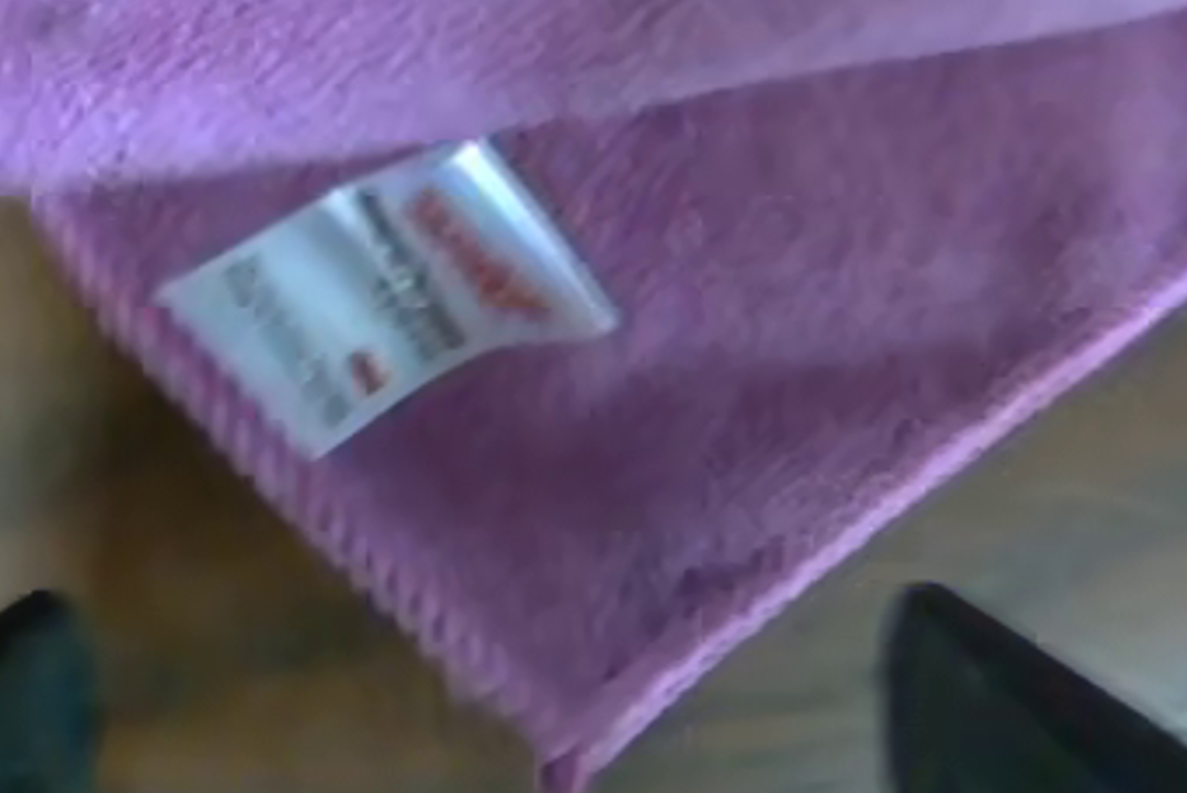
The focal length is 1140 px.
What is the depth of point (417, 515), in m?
0.110
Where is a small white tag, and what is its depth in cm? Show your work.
Pixel: (420, 270)
Opposite edges: (225, 365), (552, 225)
Size in the image = sqrt((552 - 225)^2 + (365 - 225)^2) = 356 px
Real size: about 3.3 cm
Distance = focal length * real size / size in the image = 1140 * 3.3 / 356 = 10.6 cm
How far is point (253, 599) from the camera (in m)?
0.111
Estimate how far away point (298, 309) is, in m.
0.108
